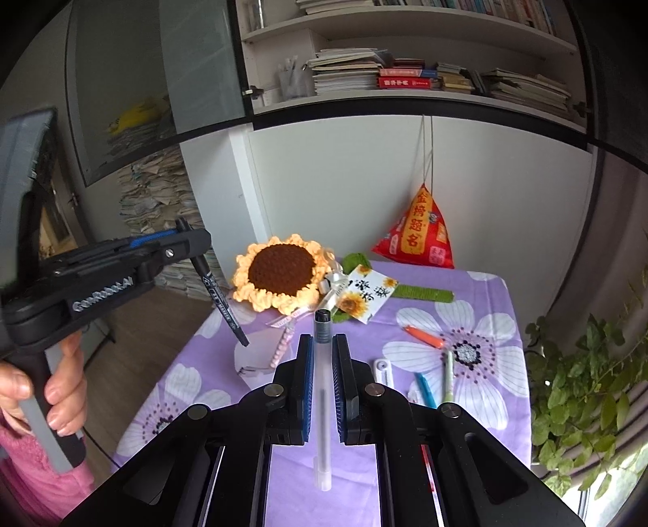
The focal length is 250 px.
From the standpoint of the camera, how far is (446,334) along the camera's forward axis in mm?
363

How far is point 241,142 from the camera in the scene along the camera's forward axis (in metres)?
0.647

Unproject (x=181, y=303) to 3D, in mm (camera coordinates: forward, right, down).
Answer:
(1354, -858, 164)

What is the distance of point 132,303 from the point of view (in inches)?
56.40

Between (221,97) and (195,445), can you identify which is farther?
(221,97)

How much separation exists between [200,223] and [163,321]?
0.705 m

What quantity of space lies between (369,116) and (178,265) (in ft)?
4.032

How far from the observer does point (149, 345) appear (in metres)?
1.107

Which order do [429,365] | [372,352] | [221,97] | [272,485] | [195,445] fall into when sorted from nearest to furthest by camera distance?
[195,445]
[272,485]
[429,365]
[372,352]
[221,97]

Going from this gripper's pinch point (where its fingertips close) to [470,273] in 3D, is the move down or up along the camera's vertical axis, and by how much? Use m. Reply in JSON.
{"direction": "up", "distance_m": 0.044}

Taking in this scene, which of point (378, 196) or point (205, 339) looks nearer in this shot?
point (205, 339)

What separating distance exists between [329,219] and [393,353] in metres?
0.496

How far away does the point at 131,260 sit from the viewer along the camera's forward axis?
0.289 ft

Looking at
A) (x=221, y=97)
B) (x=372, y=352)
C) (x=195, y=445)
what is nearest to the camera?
(x=195, y=445)

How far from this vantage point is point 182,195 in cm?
91.1

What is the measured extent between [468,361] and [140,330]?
160.7 centimetres

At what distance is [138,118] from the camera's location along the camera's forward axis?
82.1 cm

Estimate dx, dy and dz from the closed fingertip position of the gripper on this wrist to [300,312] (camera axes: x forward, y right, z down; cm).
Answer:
(29.5, -3.8, 2.4)

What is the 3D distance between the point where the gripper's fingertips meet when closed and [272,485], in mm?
238

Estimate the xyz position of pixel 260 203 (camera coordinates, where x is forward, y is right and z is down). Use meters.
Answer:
(0.787, -0.204, -0.243)

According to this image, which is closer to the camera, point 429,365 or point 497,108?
point 429,365

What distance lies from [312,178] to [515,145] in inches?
22.82

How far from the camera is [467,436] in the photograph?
0.173 feet

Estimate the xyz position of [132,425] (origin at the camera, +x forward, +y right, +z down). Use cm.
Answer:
(27.0, -31.7, 24.9)

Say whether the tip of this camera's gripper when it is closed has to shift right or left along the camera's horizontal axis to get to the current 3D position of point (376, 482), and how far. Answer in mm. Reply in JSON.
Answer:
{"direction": "right", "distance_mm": 62}

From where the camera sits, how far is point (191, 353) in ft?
1.305

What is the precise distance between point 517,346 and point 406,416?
0.390m
